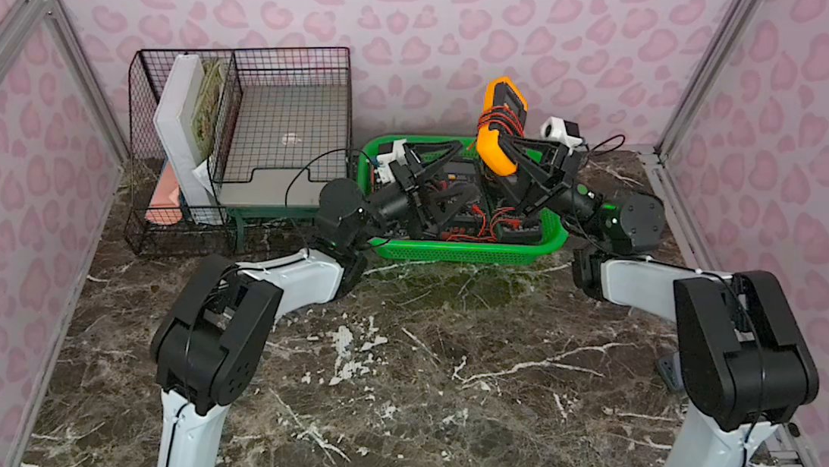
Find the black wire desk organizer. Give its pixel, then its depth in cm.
(231, 133), 105.3 cm
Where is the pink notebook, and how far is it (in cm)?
(163, 209), 104.5 cm
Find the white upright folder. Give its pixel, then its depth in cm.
(187, 119), 95.7 cm
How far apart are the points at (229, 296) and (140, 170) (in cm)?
71.4
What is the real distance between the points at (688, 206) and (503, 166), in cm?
66.2
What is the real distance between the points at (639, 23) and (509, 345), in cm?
63.0
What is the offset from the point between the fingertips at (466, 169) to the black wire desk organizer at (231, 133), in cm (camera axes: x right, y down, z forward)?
-39.4, -8.0, 23.2
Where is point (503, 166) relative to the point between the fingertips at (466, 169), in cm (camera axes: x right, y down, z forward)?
3.8, -0.1, -6.3
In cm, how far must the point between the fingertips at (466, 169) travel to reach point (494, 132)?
8.7
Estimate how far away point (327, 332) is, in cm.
96.6
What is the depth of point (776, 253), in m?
0.97
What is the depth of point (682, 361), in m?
0.55
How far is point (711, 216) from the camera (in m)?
1.14
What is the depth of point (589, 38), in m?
1.07
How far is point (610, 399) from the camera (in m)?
0.89
